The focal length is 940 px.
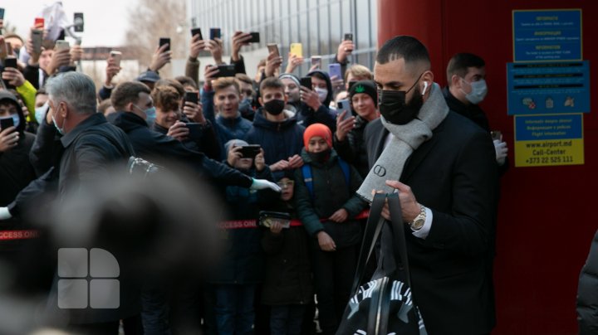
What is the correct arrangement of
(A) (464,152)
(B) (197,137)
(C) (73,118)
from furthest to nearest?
1. (B) (197,137)
2. (C) (73,118)
3. (A) (464,152)

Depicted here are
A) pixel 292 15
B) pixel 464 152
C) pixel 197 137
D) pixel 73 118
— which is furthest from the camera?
pixel 292 15

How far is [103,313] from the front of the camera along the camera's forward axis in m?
5.11

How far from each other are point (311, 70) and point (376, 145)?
21.0 ft

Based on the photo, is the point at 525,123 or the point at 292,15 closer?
the point at 525,123

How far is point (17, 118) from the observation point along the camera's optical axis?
7797 millimetres

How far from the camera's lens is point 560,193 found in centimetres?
686

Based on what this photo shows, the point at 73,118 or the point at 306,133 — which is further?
the point at 306,133

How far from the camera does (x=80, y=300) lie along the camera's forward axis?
485 cm

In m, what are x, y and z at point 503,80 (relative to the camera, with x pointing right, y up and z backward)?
(1.48, 0.63, -6.79)

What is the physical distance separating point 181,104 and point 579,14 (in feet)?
11.8

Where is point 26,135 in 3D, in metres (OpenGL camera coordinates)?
(-2.27, 0.27, -7.86)

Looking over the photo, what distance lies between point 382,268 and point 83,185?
175cm

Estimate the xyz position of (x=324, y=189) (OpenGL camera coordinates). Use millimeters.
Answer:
(222, -193, -8242)

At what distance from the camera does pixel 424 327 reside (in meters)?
3.98

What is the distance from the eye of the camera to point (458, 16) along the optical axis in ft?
21.7

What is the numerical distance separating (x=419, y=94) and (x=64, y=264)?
1913mm

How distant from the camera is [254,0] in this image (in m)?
44.0

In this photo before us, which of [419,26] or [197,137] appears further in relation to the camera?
[197,137]

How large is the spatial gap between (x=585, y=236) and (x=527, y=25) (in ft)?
5.25

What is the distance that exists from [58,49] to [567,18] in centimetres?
513

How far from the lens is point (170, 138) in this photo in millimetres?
7340

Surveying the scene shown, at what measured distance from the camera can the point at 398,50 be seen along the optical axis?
4.26 metres
